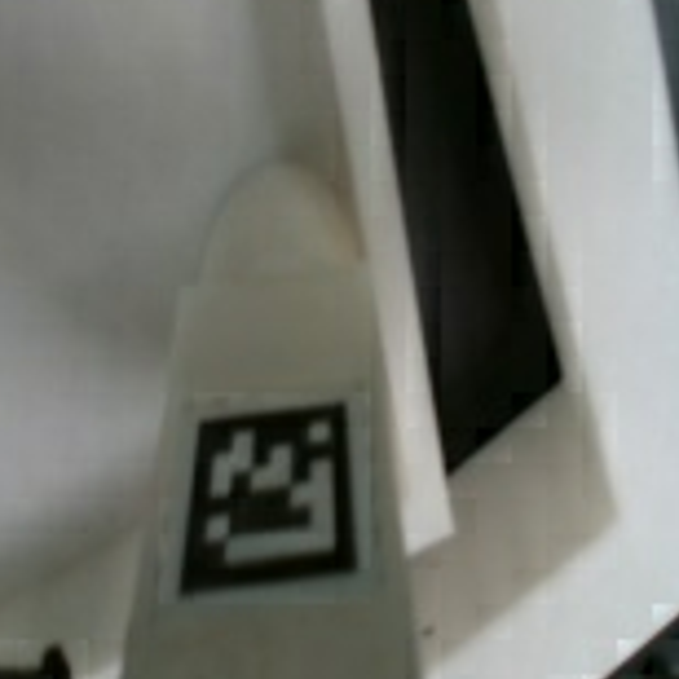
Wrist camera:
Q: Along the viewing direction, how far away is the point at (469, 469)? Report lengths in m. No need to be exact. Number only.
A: 0.16
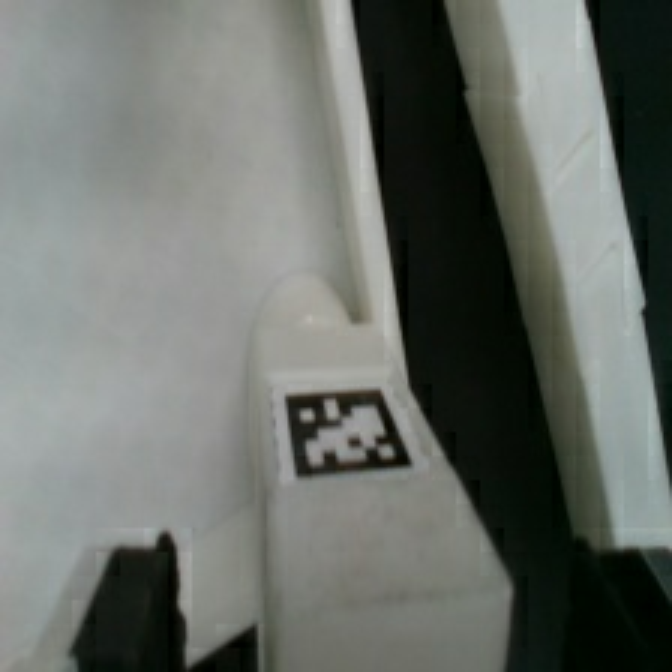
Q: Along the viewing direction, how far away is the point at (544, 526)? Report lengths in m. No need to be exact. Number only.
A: 0.18
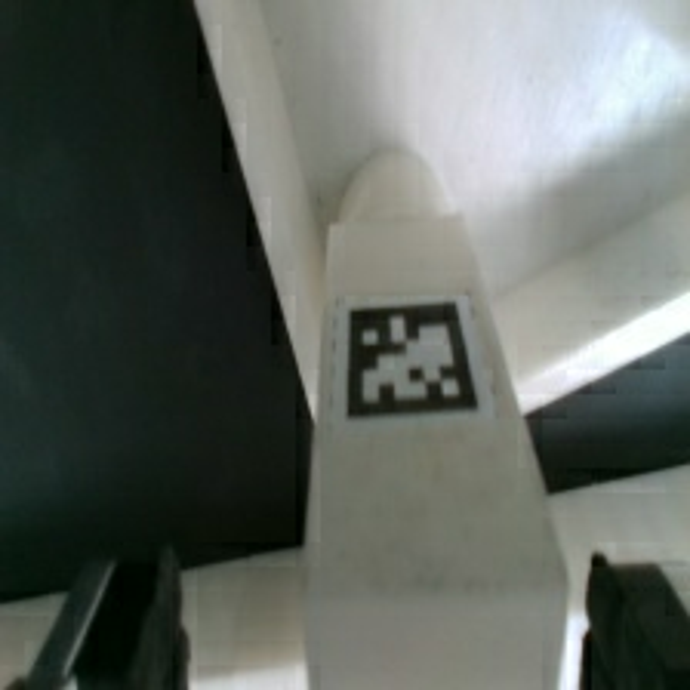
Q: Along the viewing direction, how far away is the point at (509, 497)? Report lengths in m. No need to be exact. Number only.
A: 0.06
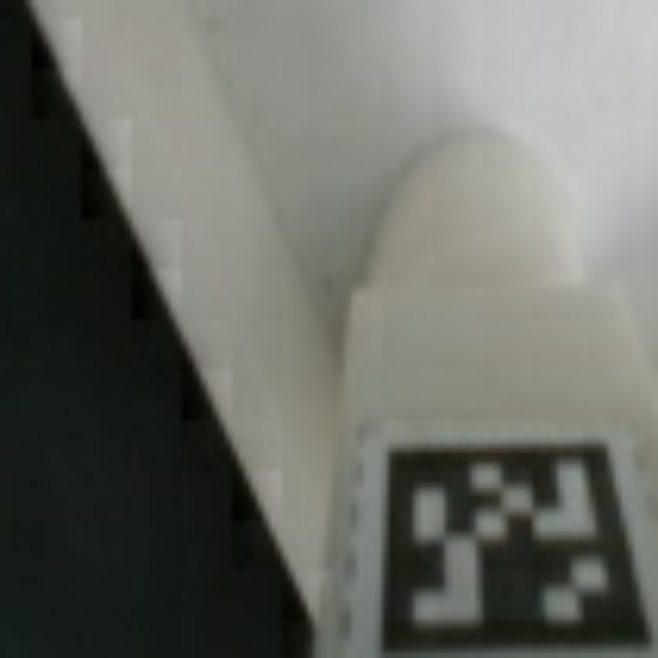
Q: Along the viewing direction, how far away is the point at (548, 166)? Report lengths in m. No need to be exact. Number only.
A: 0.14
